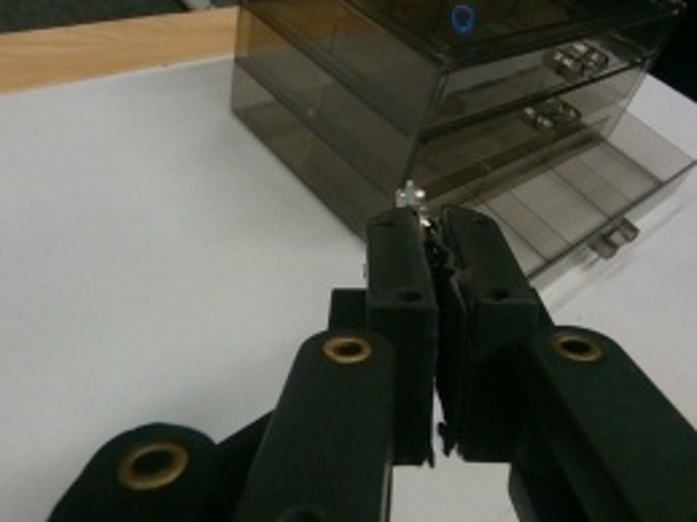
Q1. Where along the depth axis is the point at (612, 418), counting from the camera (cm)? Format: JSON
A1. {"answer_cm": 6.0}

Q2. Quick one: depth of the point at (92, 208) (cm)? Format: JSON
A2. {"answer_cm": 27.4}

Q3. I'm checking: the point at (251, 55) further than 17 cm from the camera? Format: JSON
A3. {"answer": true}

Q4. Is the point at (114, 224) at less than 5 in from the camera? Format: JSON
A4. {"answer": false}

